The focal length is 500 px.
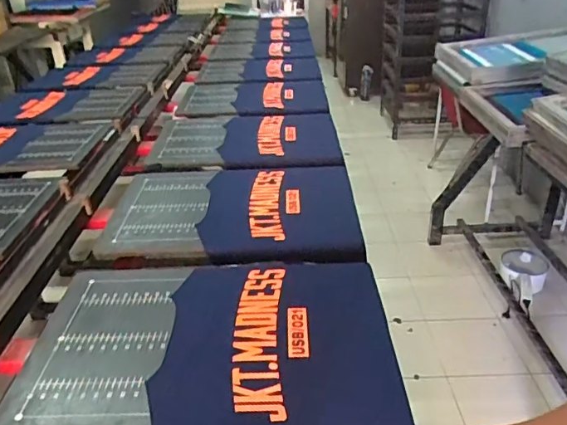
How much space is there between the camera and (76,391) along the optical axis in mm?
776

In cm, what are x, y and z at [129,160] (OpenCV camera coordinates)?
(-57.1, -19.3, 186.0)

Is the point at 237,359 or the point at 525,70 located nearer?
the point at 237,359

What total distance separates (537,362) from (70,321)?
1819 millimetres

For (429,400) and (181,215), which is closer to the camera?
(181,215)

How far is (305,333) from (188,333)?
20.5cm

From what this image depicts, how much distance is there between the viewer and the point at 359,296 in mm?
957

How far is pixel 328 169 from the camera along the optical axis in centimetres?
147.7

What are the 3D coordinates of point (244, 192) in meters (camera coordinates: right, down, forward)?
(-0.108, -0.054, 1.381)

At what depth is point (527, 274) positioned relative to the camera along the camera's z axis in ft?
7.80

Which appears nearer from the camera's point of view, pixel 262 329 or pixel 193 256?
pixel 262 329

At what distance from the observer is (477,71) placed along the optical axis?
2.10 metres

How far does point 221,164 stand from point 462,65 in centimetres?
119.0

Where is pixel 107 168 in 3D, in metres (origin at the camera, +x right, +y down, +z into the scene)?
(-0.490, -0.124, 1.395)

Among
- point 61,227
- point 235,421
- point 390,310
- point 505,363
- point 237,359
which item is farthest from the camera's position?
point 390,310

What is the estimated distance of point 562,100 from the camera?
4.543 feet

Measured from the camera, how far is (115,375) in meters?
0.83

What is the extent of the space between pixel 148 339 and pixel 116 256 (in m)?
0.33

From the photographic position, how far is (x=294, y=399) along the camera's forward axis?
0.74 metres

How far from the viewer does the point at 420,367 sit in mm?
1971

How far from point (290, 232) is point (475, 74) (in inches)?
52.88

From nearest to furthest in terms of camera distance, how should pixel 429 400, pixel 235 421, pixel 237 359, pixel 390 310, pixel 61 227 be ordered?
pixel 235 421
pixel 237 359
pixel 61 227
pixel 429 400
pixel 390 310

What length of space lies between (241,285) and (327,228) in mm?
281
